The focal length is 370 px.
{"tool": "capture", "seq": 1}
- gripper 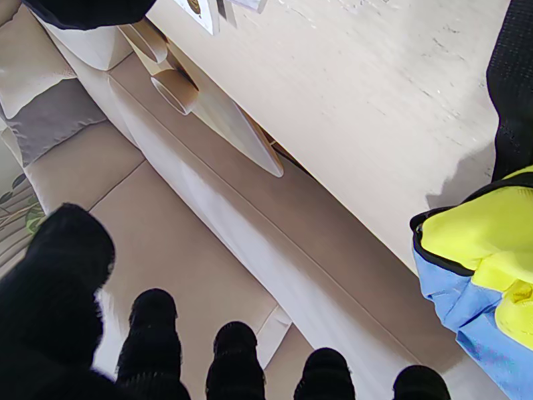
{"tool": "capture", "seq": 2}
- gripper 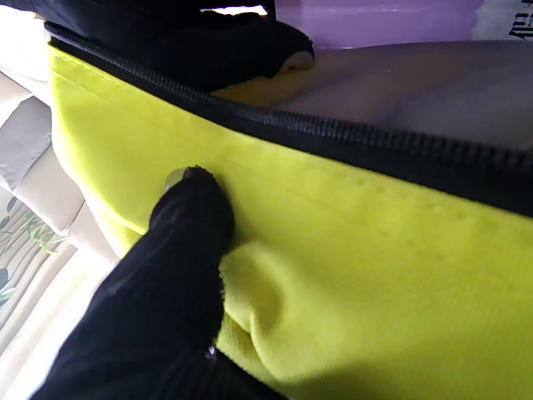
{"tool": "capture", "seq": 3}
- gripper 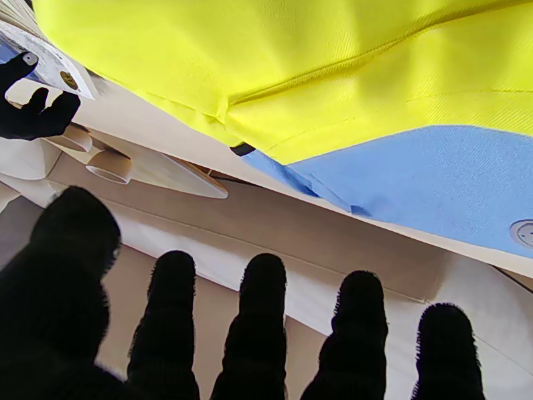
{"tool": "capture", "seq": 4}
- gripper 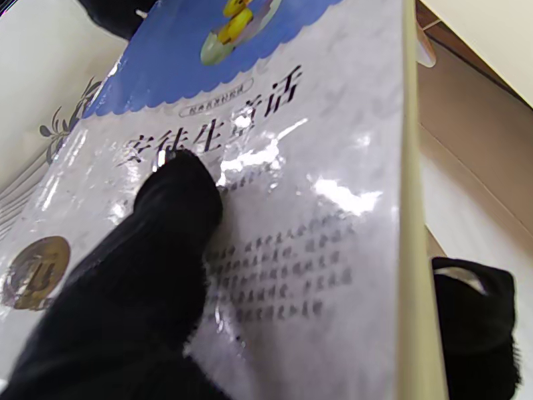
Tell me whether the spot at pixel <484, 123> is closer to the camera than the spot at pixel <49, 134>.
Yes.
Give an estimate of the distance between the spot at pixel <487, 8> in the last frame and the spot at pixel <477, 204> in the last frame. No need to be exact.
Roughly 212 millimeters.
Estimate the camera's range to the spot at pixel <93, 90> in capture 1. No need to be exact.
Roughly 762 millimeters.
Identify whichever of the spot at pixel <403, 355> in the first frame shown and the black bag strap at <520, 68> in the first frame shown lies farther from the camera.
The spot at pixel <403, 355> in the first frame shown.
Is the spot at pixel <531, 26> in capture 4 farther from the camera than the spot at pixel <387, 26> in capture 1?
Yes.
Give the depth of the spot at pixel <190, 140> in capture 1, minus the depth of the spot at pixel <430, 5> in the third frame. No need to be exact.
517 millimeters.
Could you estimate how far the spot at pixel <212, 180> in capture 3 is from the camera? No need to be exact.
Roughly 665 millimeters.
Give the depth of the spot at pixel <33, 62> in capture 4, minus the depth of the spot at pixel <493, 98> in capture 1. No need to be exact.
620 millimeters.
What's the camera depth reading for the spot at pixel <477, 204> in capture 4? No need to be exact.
Roughly 447 millimeters.
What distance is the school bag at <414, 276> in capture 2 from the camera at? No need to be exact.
Roughly 79 millimeters.
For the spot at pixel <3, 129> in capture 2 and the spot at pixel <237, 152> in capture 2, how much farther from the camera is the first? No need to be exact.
Roughly 677 millimeters.
